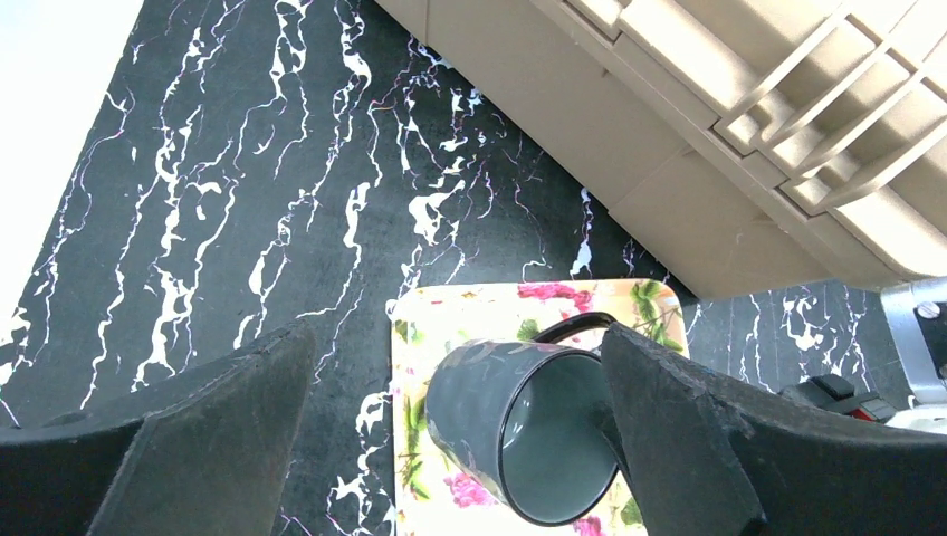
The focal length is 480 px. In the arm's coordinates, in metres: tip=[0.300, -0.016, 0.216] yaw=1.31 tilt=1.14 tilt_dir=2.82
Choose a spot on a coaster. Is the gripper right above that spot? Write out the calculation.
Coaster: at (445, 315)
Where the gripper would land: (426, 369)
Error right in the image ≈ 0.012 m
Error up in the image ≈ 0.039 m
Image right, in the arm's axes = (cos(yaw), sin(yaw)) = (cos(1.31), sin(1.31)) = (0.258, 0.966)
Image up, in the arm's axes = (-sin(yaw), cos(yaw)) = (-0.966, 0.258)
Move = error right × image right + error up × image up = 0.012 × (0.258, 0.966) + 0.039 × (-0.966, 0.258) = (-0.035, 0.022) m
Goal = tip + move = (0.300, -0.016) + (-0.035, 0.022) = (0.265, 0.006) m
Length of the move = √((-0.035)² + 0.022²) = 0.041 m
Lined up (within 0.02 m)? 0.041 ≥ 0.02, so no
